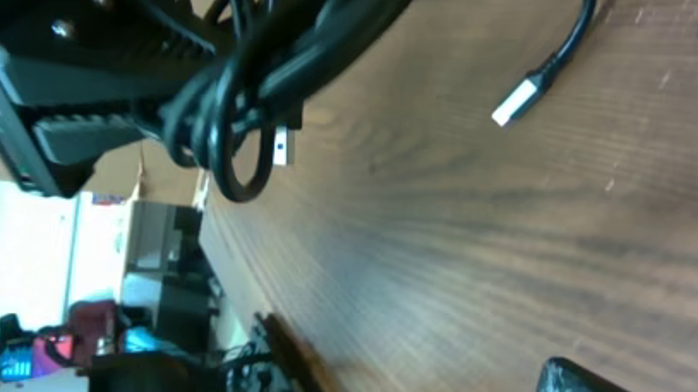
what is distance of the point at x=369, y=274 to the camera
It's about 38.6cm away.

Which is the more distant of the point at x=652, y=346 and the point at x=400, y=64?
My answer is the point at x=400, y=64.

Calculate the distance from the point at x=400, y=64 to the point at x=652, y=346.
Close to 23.1cm.

Tell me the distance from the camera to the point at x=486, y=235.
Roughly 28.7cm from the viewpoint.

What's the camera depth reading for the point at x=501, y=336?
About 27.1cm from the camera.

